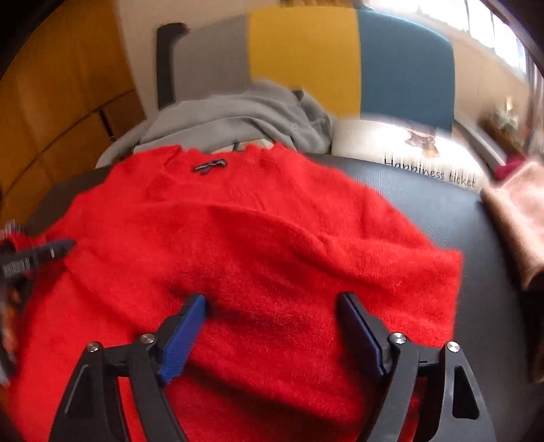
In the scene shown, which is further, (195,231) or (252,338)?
(195,231)

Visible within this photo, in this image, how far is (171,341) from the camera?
7.0 cm

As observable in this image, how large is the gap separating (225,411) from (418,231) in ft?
0.60

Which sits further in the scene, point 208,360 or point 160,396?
point 208,360

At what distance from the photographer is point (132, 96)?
34.70 inches

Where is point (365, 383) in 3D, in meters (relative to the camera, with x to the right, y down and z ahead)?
(0.045, 0.071, 0.076)

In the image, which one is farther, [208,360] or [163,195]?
[163,195]

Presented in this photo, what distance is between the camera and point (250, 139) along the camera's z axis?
0.49 metres

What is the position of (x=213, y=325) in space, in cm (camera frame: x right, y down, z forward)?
(-3.3, 5.1, 10.9)

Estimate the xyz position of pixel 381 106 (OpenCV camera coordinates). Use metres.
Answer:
(0.360, -0.430, 0.522)

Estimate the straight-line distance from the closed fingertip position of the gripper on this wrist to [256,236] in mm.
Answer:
39

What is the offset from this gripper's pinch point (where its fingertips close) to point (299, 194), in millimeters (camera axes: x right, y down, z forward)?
(22, -72, 45)

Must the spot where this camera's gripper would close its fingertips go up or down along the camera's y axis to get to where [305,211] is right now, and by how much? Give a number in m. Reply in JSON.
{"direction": "up", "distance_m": 0.057}

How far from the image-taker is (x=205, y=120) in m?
0.50

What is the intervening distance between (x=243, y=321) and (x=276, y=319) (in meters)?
0.02

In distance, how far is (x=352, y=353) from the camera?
0.287ft

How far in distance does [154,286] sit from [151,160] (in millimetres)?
204

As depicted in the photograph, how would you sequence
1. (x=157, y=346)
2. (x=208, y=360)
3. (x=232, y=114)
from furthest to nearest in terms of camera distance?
(x=232, y=114) > (x=208, y=360) > (x=157, y=346)

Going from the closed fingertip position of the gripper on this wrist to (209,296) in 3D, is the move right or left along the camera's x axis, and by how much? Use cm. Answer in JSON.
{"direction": "left", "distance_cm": 3.8}

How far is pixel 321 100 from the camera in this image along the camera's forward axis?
0.57 m

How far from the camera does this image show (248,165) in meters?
0.21

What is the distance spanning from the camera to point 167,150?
10.08 inches

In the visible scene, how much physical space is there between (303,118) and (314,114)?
51mm

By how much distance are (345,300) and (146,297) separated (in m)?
0.12

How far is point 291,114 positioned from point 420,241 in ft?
1.67

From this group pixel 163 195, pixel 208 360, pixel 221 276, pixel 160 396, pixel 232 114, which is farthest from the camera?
pixel 232 114

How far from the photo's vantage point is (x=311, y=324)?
0.328ft
